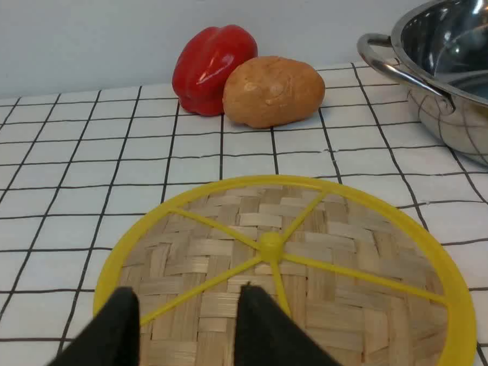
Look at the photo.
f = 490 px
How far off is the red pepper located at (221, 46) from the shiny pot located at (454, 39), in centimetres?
My estimate is 22.0 cm.
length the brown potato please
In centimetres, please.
Best guess, 8.9 cm.
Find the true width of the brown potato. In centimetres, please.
Approximately 6.0 cm.
